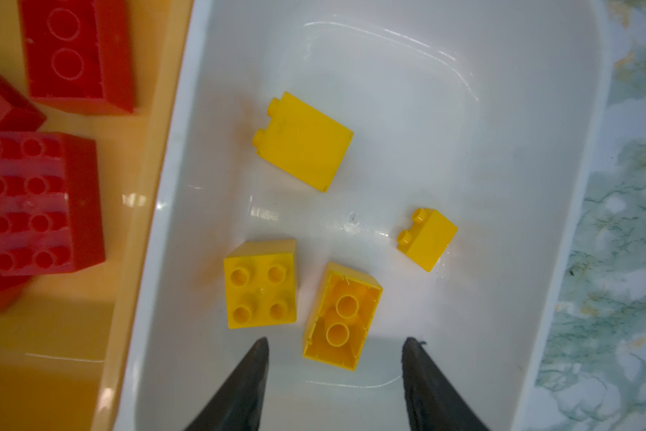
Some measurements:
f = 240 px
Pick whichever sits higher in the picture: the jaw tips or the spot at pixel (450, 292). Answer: The spot at pixel (450, 292) is higher in the picture.
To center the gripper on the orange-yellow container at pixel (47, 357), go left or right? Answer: That's left.
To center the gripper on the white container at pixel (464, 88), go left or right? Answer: That's right.
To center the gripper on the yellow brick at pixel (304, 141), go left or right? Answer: That's left.
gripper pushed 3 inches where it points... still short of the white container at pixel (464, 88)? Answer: Yes
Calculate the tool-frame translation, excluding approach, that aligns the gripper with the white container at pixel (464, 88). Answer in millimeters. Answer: Move the gripper 85 millimeters right and 84 millimeters up.
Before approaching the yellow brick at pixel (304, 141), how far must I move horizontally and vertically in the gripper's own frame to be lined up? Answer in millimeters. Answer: The in-plane displacement from the gripper axis to the yellow brick at pixel (304, 141) amounts to 13 millimeters left and 63 millimeters up.
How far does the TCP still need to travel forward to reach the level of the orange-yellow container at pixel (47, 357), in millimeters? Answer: 29 millimeters along the approach axis.
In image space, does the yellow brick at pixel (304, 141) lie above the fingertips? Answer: Yes.
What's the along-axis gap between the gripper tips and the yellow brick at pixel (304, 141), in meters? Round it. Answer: It's 0.06 meters.
